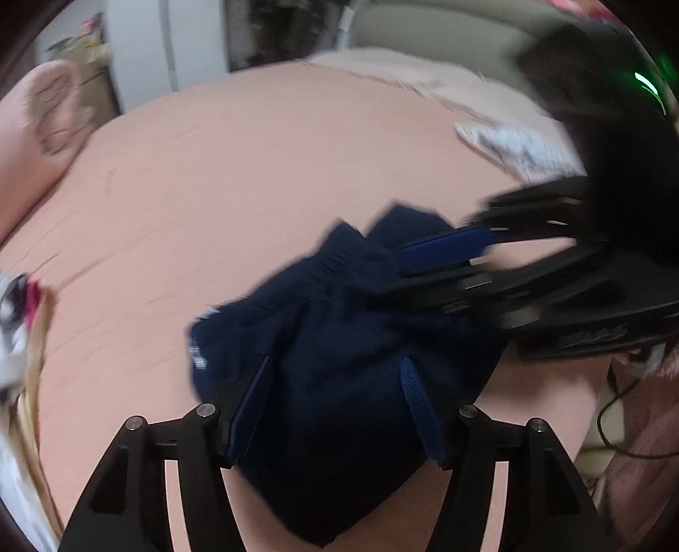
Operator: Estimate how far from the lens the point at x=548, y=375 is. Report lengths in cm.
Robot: 19.1 centimeters.
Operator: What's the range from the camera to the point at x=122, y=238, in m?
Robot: Roughly 0.286 meters.
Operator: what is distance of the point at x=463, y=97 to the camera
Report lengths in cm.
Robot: It's roughly 56.5 centimeters from the lens.
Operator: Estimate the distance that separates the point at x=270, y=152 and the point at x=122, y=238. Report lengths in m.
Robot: 0.281 meters or so.
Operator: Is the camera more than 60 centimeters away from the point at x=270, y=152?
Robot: no
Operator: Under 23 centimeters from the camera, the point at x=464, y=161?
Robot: no
